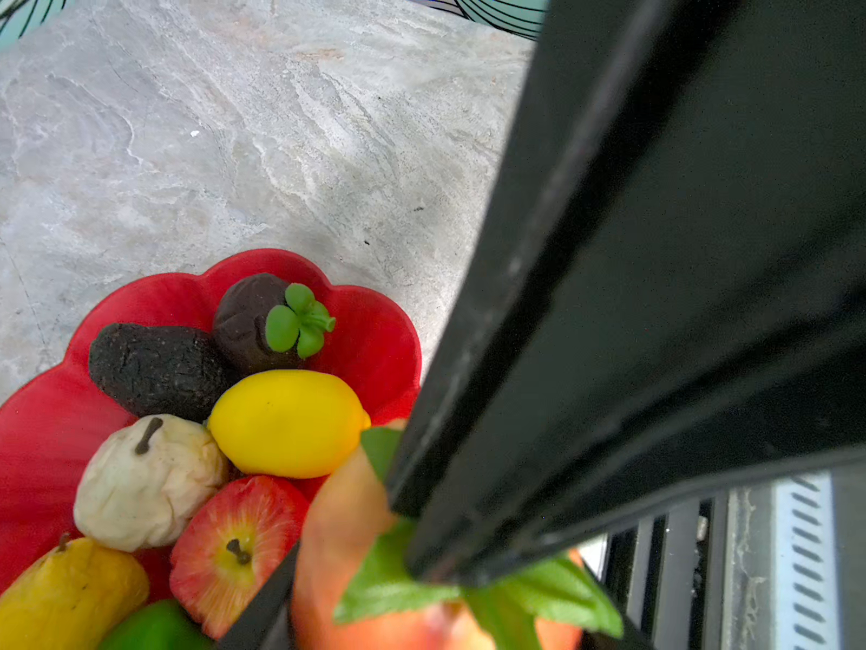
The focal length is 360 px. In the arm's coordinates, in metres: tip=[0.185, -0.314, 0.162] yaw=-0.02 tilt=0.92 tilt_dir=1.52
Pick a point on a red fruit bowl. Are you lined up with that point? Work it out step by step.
Red fruit bowl: pixel (39, 441)
Where the gripper would land if it went straight down: (416, 528)
Error right in the image ≈ -0.211 m
Error up in the image ≈ 0.041 m
Image right, in the arm's axes = (cos(yaw), sin(yaw)) = (cos(-0.02), sin(-0.02)) = (1.000, -0.020)
Image up, in the arm's axes = (-sin(yaw), cos(yaw)) = (0.020, 1.000)
Move = error right · image right + error up · image up = -0.211 · (1.000, -0.020) + 0.041 · (0.020, 1.000) = (-0.210, 0.045) m
Target = tip + move = (0.185, -0.314) + (-0.210, 0.045) = (-0.025, -0.269) m
Length of the move = √((-0.210)² + 0.045²) = 0.215 m
Lined up (within 0.02 m)? 0.215 ≥ 0.02, so no
